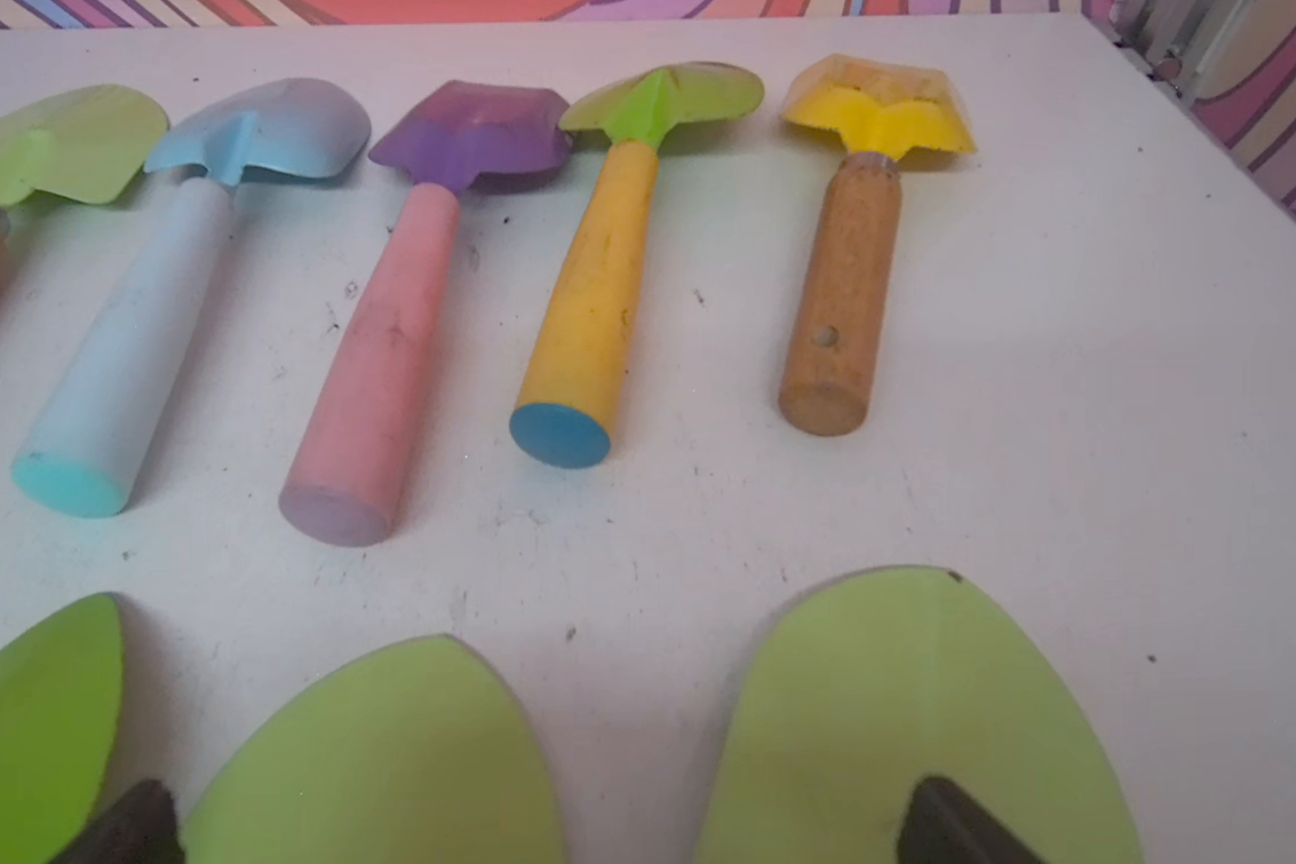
[INFO] grip width for the yellow handle at (577,371): 0.02 m
[INFO] Distance (the yellow handle at (577,371), the shovel at (65,147)): 0.21 m
[INFO] the yellow handle at (577,371)-the shovel at (65,147) closer to camera: the yellow handle
